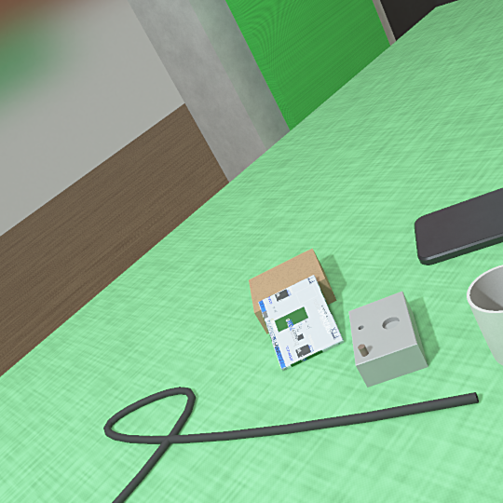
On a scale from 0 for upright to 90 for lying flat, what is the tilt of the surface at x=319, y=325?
68 deg
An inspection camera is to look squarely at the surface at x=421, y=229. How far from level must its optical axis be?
89 deg
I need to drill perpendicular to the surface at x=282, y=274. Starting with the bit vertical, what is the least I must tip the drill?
0 deg
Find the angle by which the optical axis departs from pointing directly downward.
66 deg
